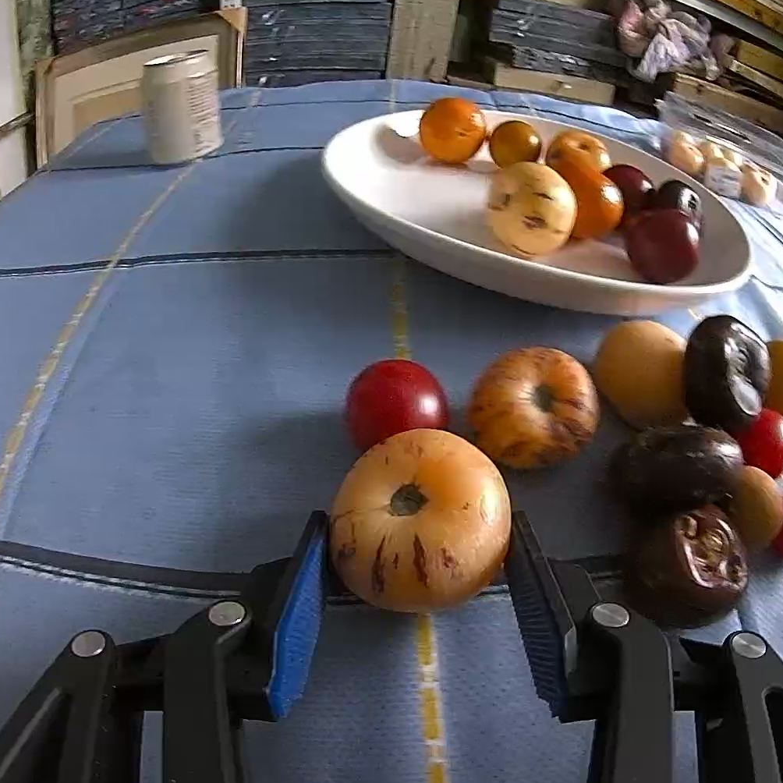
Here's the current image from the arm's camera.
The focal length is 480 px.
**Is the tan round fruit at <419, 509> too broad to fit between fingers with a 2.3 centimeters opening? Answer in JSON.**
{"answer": true}

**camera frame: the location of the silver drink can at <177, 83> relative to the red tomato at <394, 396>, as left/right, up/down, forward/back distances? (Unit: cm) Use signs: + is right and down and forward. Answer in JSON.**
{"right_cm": -17.1, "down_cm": -23.2, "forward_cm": 12.5}

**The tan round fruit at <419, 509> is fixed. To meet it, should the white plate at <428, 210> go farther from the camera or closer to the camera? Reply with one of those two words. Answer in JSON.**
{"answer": "closer"}

